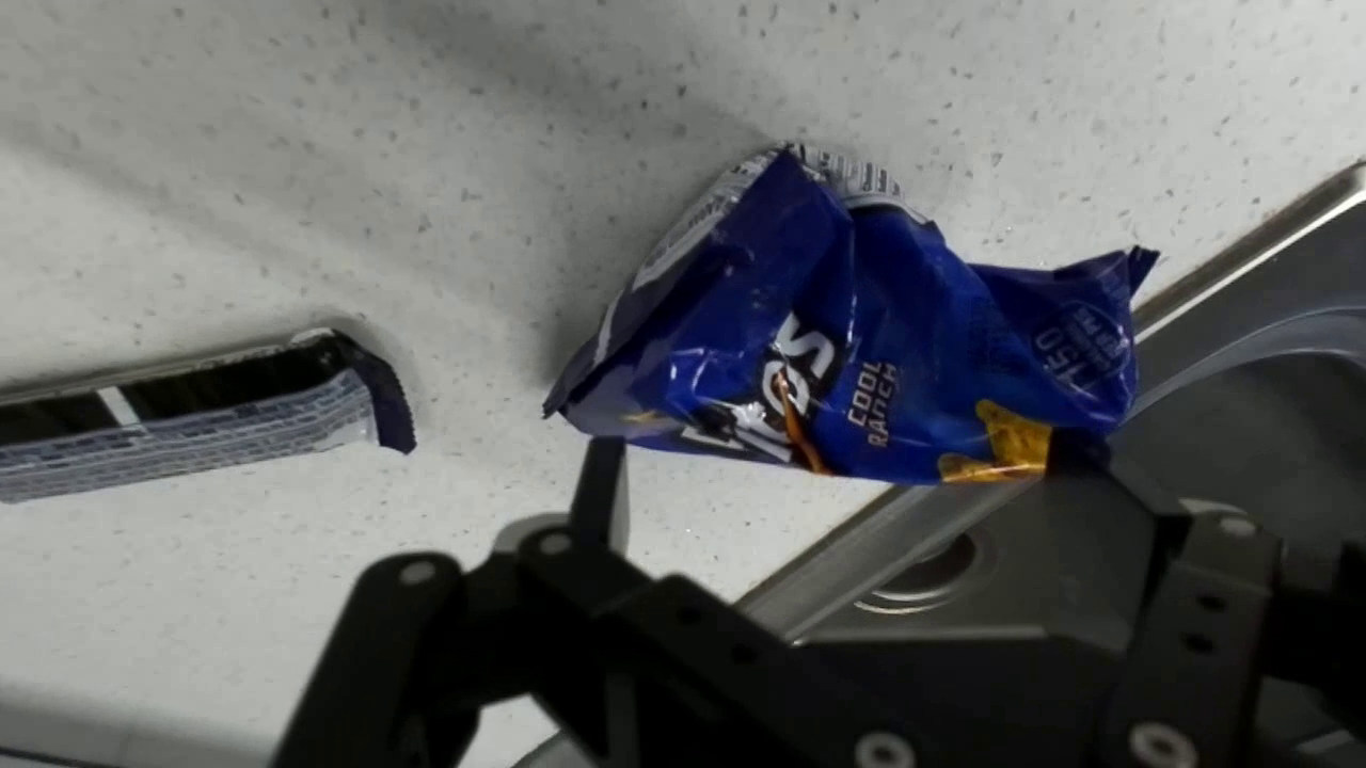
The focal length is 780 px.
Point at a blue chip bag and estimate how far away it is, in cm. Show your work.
Position in the image: (808, 345)
Edge pixels: (629, 281), (1133, 359)
Span in pixels = √((1133 − 629)² + (359 − 281)²) = 510 px
Real span ≈ 11.5 cm
Depth = focal length × real span / span in pixels = 780 × 11.5 / 510 = 17.6 cm
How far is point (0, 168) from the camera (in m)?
0.193
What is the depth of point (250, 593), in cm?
32.2
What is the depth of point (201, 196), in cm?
20.1
